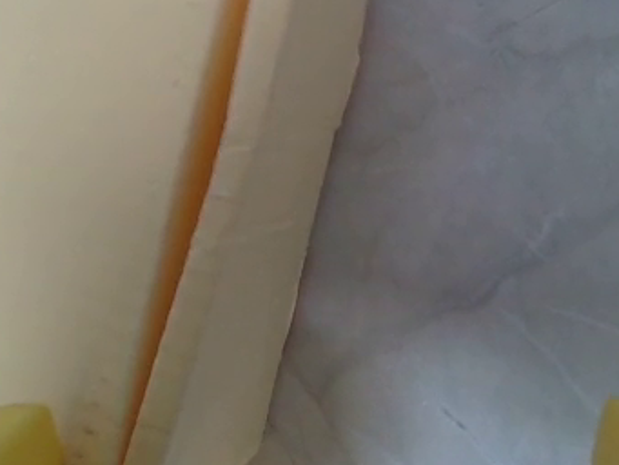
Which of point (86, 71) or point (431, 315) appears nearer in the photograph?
point (86, 71)

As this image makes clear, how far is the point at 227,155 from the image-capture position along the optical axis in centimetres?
9.2

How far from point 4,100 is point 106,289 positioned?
32mm

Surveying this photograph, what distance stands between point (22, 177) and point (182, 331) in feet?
0.105

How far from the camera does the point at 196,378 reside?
0.096m

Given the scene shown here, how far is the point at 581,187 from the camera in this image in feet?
0.380

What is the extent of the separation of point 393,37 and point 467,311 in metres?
0.050

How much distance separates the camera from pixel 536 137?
11.8cm

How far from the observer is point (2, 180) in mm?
101

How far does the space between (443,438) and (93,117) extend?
0.080m

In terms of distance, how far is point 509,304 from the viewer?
121 mm

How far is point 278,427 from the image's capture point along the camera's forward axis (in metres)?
0.138

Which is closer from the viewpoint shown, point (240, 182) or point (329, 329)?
point (240, 182)

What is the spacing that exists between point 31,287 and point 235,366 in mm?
31

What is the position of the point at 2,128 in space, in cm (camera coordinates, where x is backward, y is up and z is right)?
(-10.1, 1.5, -4.4)

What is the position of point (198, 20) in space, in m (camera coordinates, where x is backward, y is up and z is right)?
(-0.088, 0.027, -0.014)

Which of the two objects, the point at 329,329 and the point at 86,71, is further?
the point at 329,329

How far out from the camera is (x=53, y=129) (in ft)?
0.320

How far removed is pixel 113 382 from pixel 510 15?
85mm

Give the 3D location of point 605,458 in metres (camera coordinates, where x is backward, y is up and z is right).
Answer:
(-0.093, -0.029, 0.038)

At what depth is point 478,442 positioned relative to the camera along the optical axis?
0.410 ft
